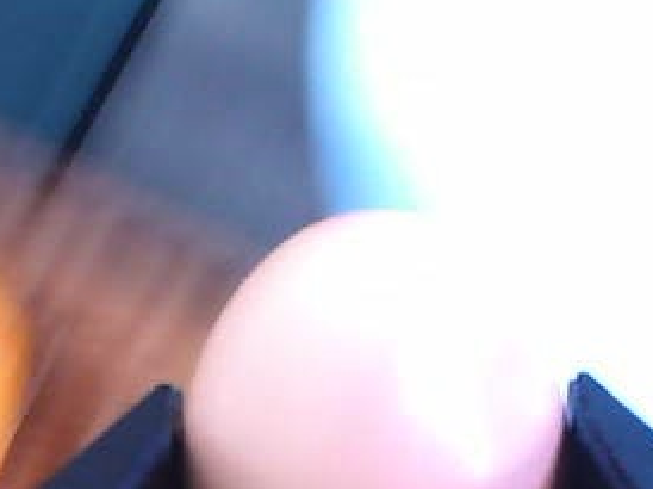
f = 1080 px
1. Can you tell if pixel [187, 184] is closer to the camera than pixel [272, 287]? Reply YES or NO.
NO
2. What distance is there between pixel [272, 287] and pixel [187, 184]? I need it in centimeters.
19.9
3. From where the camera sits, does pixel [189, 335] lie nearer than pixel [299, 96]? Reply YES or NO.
YES
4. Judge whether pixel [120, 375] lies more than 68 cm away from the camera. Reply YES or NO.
NO
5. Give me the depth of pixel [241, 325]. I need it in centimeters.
10.3
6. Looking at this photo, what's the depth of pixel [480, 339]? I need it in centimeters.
9.7
